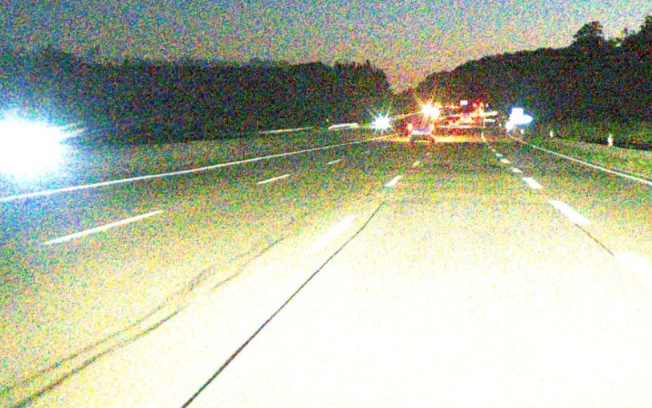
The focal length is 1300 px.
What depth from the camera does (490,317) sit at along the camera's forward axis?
1080 cm

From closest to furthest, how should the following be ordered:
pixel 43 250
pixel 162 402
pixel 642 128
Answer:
1. pixel 162 402
2. pixel 43 250
3. pixel 642 128

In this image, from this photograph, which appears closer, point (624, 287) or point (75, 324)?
point (75, 324)

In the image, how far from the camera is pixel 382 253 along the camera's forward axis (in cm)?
1641

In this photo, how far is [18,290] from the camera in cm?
1296

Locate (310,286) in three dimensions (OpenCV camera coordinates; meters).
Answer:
(-0.14, 0.77, 13.06)

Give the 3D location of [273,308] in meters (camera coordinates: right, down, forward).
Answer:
(-0.44, 0.86, 11.38)

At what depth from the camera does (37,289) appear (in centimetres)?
1295

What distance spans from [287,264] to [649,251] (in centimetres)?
488

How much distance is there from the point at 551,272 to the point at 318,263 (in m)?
2.69

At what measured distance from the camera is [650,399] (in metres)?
7.48

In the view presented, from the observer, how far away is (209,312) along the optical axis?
36.9ft

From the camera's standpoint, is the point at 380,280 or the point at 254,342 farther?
the point at 380,280

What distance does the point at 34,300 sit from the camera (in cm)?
1214

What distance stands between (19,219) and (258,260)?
7.82 metres

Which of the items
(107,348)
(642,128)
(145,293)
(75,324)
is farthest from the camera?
(642,128)

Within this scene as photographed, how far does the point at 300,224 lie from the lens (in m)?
21.4

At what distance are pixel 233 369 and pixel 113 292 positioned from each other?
14.3ft

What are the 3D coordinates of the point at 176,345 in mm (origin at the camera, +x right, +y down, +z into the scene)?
(-1045, 953, 9475)

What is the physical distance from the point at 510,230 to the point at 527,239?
178 centimetres

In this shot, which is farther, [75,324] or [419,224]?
[419,224]

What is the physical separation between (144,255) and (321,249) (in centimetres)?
225

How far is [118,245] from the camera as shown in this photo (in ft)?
58.3
